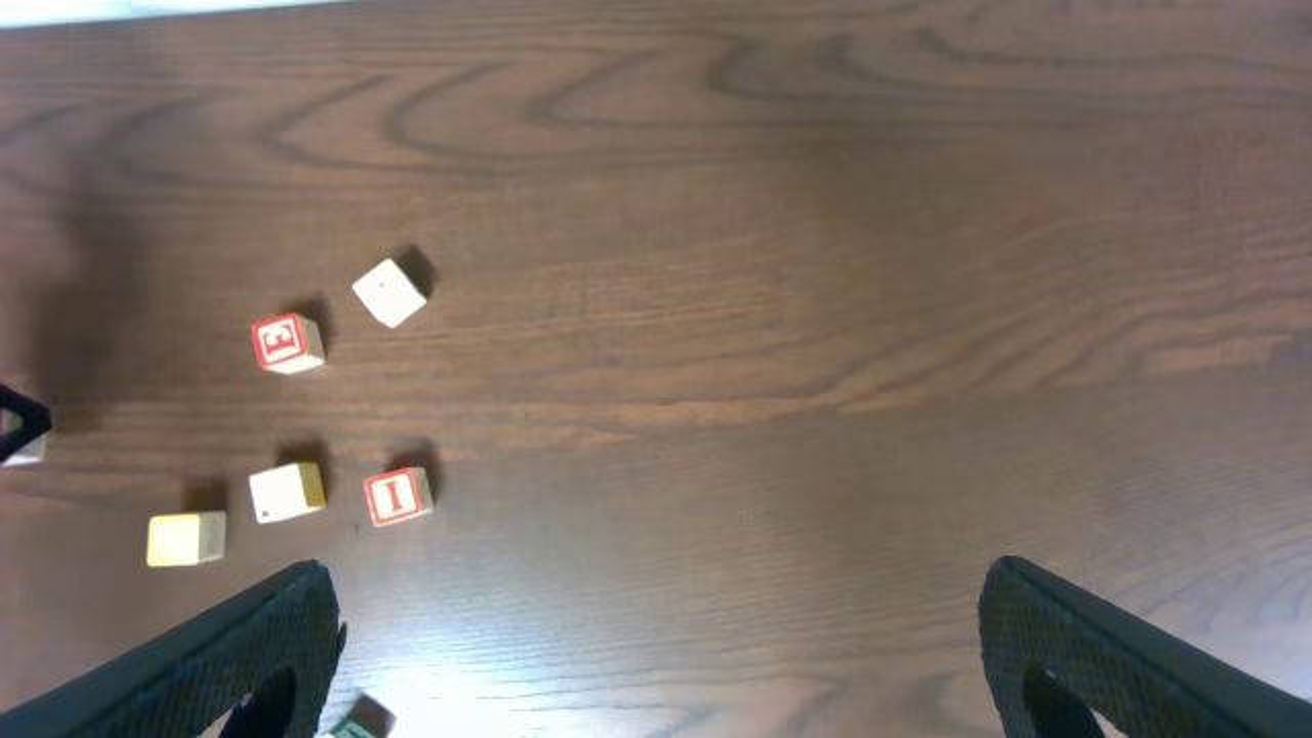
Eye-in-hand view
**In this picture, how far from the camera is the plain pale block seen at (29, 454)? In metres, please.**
0.432 m

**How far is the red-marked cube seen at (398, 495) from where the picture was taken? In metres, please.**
0.415 m

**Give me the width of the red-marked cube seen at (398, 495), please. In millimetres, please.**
38 mm

